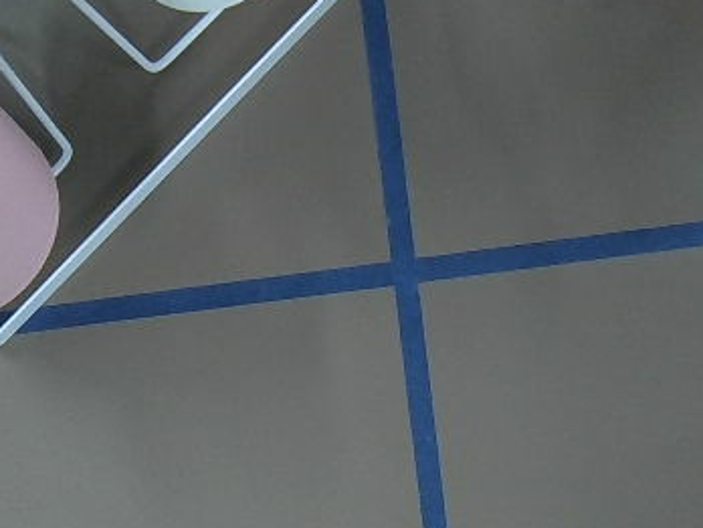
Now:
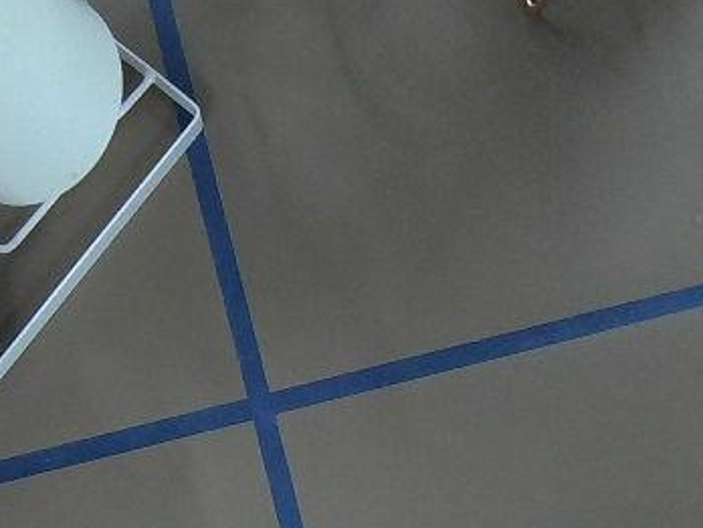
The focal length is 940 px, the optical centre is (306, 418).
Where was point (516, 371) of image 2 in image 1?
[685, 266]
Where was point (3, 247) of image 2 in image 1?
[152, 65]
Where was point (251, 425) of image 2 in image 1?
[391, 291]
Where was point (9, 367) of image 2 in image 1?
[144, 197]
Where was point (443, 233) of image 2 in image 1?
[627, 106]
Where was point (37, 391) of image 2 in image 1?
[171, 227]
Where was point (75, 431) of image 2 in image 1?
[206, 275]
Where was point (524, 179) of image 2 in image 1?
out of view
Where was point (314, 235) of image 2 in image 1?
[485, 92]
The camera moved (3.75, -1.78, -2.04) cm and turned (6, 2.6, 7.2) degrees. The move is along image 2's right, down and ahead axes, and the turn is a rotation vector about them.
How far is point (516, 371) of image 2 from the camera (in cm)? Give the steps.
Match in image 1: (685, 266)
Lens distortion: small
Corrected for the turn = (685, 266) rotated by (-6, -2.6, -7.2) degrees = (616, 325)
Disparity in x = 616 - 516 = 100 px
Pixels from centre = 616 - 306 = 310 px
Depth = (focal length * move right - pixels from centre * move ahead) / disparity = (940 * 3.75 - 310 * (-2.04)) / 100 = (3525 - (-632.4)) / 100 = 4157.4 / 100 = 41.6 cm
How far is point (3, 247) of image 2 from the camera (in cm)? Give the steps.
Match in image 1: (152, 65)
Lens distortion: small
Corrected for the turn = (152, 65) rotated by (-6, -2.6, -7.2) degrees = (77, 194)
Disparity in x = 77 - 3 = 74 px
Pixels from centre = 77 - 306 = -229 px
Depth = (focal length * move right - pixels from centre * move ahead) / disparity = (940 * 3.75 - (-229) * (-2.04)) / 74 = (3525 - 467.16) / 74 = 3057.84 / 74 = 41.3 cm
